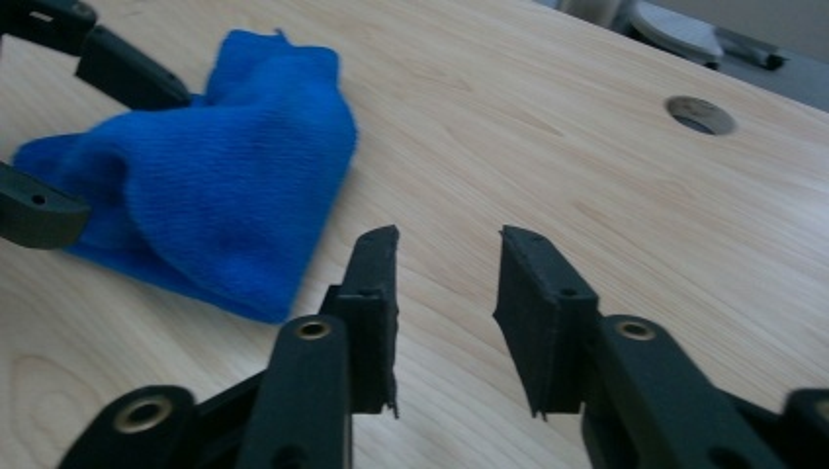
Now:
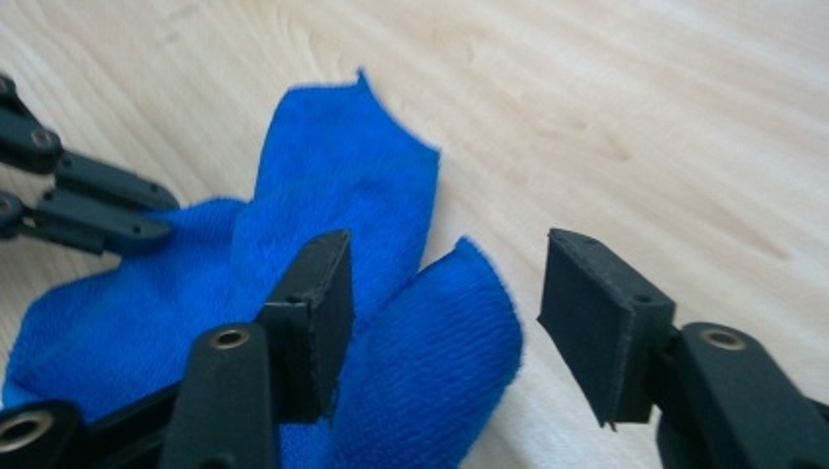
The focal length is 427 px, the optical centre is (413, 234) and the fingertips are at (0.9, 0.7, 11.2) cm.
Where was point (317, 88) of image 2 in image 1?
[250, 33]
